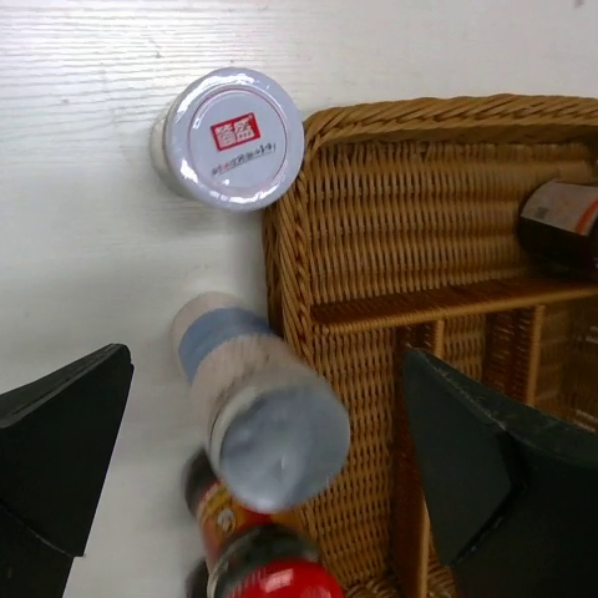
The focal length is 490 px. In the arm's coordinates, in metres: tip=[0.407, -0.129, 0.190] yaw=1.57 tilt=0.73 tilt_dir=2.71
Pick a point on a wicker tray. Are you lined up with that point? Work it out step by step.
Wicker tray: pixel (394, 254)
Where the gripper would land if lowered vertically: (178, 270)
Offset right in the image: about 0.153 m
Offset up in the image: about 0.003 m
Image right, in the arm's axes = (cos(yaw), sin(yaw)) = (cos(1.57), sin(1.57)) = (0.001, 1.000)
Image up, in the arm's axes = (-sin(yaw), cos(yaw)) = (-1.000, 0.001)
Move = offset right * image right + offset up * image up = 0.153 * (0.001, 1.000) + 0.003 * (-1.000, 0.001) = (-0.003, 0.153) m
Target = tip + move = (0.407, -0.129) + (-0.003, 0.153) = (0.404, 0.024) m
Distance to move = sqrt((-0.003)^2 + 0.153^2) = 0.153 m
Lined up (within 0.02 m)? 0.153 >= 0.02, so no
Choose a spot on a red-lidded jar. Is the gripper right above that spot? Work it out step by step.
Red-lidded jar: pixel (258, 555)
Where the gripper would land if lowered vertically: (178, 270)
Offset right in the image: about 0.016 m
Offset up in the image: about -0.129 m
Image right, in the arm's axes = (cos(yaw), sin(yaw)) = (cos(1.57), sin(1.57)) = (0.001, 1.000)
Image up, in the arm's axes = (-sin(yaw), cos(yaw)) = (-1.000, 0.001)
Move = offset right * image right + offset up * image up = 0.016 * (0.001, 1.000) + (-0.129) * (-1.000, 0.001) = (0.129, 0.016) m
Target = tip + move = (0.407, -0.129) + (0.129, 0.016) = (0.536, -0.113) m
Distance to move = sqrt(0.129^2 + 0.016^2) = 0.130 m
Lined up (within 0.02 m)? 0.130 >= 0.02, so no
